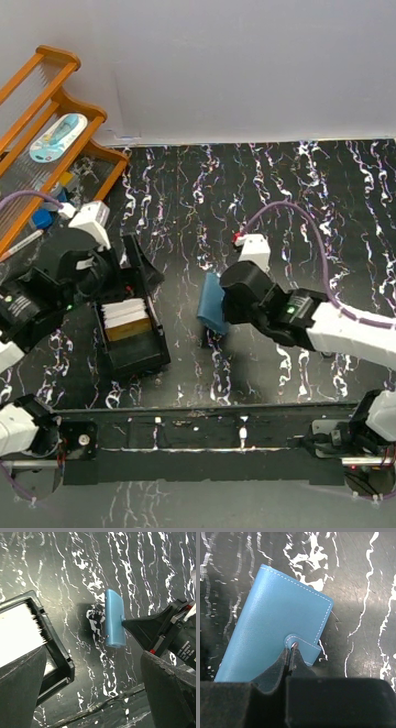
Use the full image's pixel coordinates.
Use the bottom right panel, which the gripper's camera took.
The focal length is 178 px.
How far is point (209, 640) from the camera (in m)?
0.242
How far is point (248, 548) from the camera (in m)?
0.218
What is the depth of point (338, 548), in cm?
20.0
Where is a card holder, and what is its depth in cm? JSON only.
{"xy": [277, 626], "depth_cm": 14.6}
